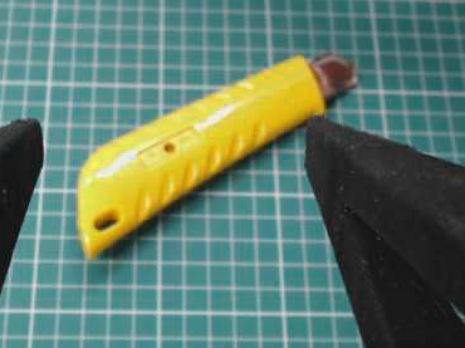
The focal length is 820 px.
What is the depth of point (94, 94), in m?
0.350
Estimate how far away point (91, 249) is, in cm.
30.6
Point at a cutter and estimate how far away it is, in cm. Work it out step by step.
Pixel: (202, 148)
Edge pixels: (185, 106), (225, 169)
Span in the image = √((225 - 185)² + (169 - 106)²) = 75 px
Real span ≈ 3.0 cm
Depth = focal length × real span / span in the image = 820 × 3.0 / 75 = 32.8 cm
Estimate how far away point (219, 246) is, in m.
0.327
